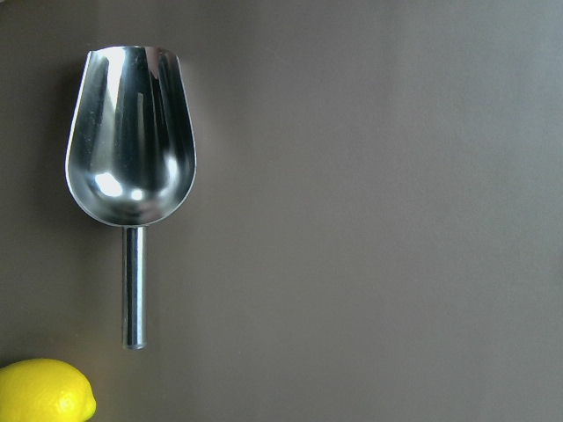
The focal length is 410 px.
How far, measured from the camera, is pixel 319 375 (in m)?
0.39

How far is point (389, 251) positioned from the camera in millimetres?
378

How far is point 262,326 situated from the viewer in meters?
0.38

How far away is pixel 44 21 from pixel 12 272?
215mm

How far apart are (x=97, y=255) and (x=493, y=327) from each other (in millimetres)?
378

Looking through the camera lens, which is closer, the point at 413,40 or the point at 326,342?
the point at 413,40

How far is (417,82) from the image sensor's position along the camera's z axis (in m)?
0.36

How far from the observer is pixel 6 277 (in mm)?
357

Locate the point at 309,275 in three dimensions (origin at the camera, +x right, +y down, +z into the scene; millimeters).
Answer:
(25, 61, 376)

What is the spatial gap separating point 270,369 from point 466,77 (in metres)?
0.32

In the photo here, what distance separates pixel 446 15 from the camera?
13.85 inches

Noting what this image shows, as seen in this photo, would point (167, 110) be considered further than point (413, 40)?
No

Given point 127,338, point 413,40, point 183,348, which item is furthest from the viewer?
point 183,348

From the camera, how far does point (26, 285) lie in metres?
0.36

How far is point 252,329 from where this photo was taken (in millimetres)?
379

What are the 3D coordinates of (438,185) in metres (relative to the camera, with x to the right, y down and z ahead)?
(0.143, -0.023, 0.372)

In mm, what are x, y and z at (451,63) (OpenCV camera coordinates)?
(149, -129, 358)

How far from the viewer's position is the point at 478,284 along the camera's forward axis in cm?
38.8

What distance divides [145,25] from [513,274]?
40.1 cm

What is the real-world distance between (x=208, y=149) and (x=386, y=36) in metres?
0.18

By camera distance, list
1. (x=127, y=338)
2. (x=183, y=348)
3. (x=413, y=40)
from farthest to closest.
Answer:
1. (x=183, y=348)
2. (x=413, y=40)
3. (x=127, y=338)

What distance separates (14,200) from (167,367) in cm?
20.0
